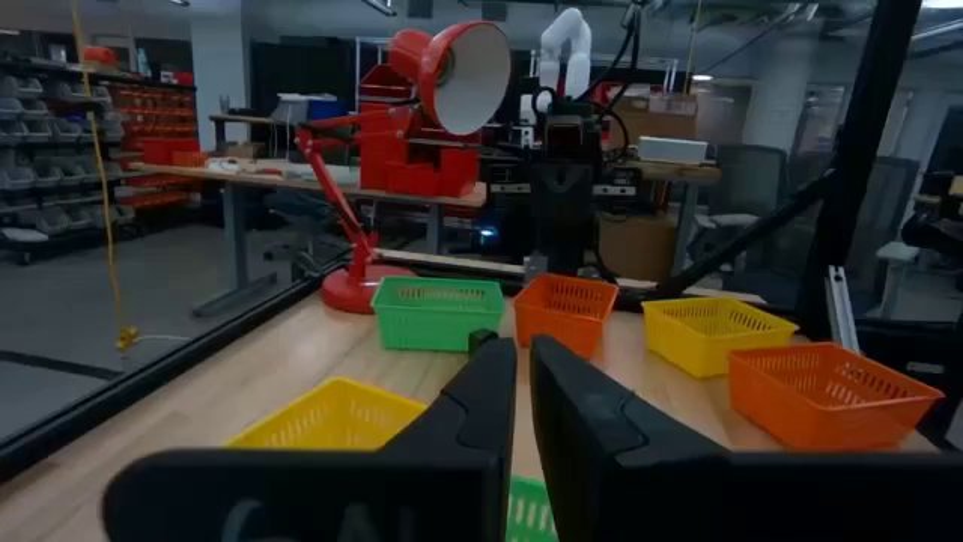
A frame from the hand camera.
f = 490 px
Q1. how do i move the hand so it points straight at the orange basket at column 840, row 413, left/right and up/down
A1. 28.7 cm to the right / 19.1 cm down

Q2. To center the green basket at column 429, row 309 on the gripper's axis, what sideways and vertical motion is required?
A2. 7.4 cm to the left / 16.7 cm down

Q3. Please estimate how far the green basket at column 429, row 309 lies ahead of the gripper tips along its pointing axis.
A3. 40.6 cm

